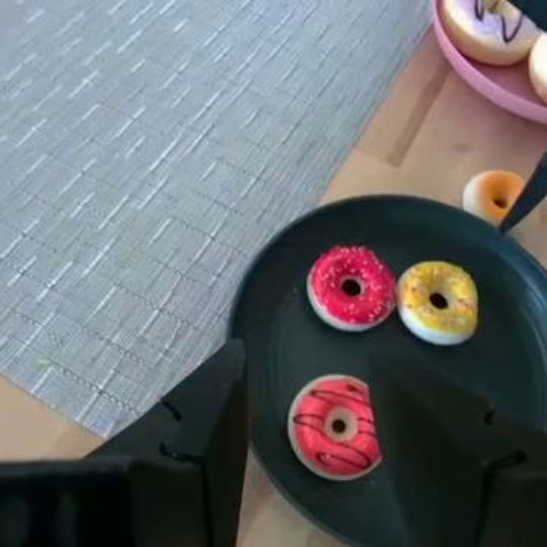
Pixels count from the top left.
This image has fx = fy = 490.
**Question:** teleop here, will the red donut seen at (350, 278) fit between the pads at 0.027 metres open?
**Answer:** no

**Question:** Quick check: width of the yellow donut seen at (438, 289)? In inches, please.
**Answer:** 1.9 inches, roughly.

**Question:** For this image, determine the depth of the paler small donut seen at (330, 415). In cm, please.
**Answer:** Its depth is about 25.8 centimetres.

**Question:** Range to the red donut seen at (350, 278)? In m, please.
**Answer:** Somewhere near 0.302 metres.

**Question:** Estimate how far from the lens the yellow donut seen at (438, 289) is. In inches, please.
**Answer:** The camera is 11.7 inches from the yellow donut seen at (438, 289).

